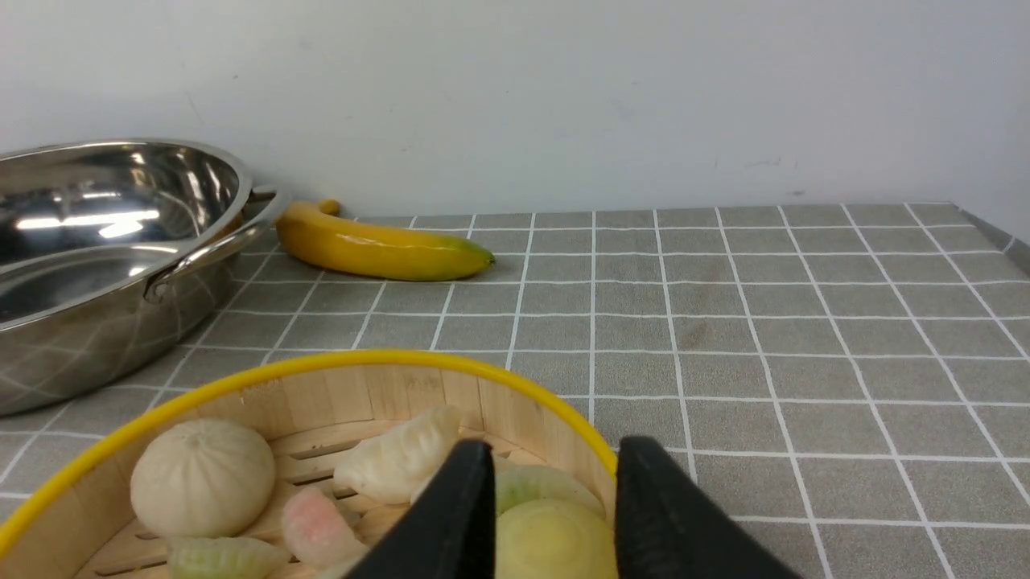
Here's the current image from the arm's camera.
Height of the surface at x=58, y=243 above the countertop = 0.9 inches.
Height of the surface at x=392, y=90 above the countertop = 4.1 inches.
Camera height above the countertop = 9.9 inches.
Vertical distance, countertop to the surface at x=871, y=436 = 0.0 inches.
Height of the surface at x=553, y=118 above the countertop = 3.1 inches.
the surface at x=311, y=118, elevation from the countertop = 3.4 inches.
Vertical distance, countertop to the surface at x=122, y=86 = 4.6 inches.
